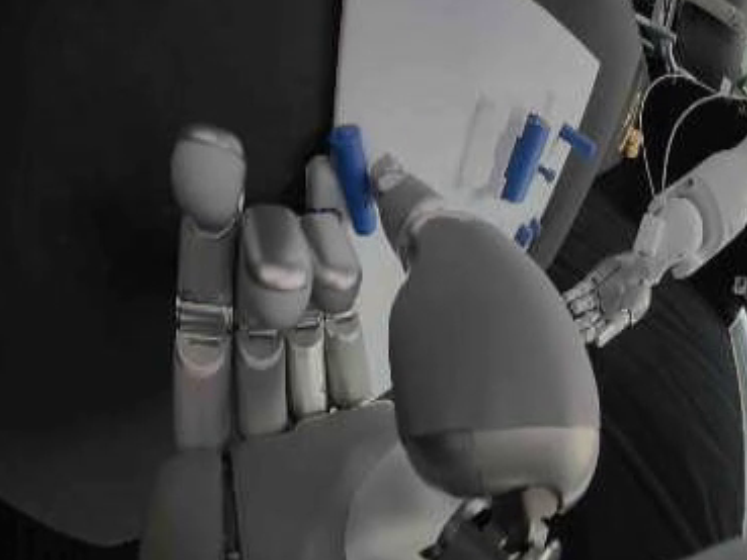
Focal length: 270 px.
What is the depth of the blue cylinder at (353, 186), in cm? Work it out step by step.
Actual size ≈ 5.2 cm
Endpoints: (342, 125), (362, 232)
Size in pixels = √((362 − 342)² + (232 − 125)²) = 109 px
Distance = focal length × actual size ÷ size in pixels = 270 × 5.2 ÷ 109 = 12.9 cm
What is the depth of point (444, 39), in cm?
13.0
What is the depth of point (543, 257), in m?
0.58
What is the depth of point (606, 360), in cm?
92.4
